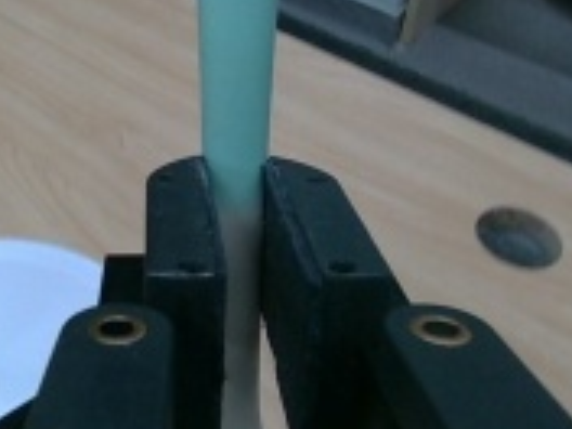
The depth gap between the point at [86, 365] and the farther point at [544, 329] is 0.343 meters.
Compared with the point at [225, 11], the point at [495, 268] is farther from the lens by 0.346 meters.
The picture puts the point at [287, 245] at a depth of 0.089 meters.
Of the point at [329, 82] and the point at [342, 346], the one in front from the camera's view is the point at [342, 346].
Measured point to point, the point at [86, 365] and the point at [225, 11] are 0.046 meters apart.
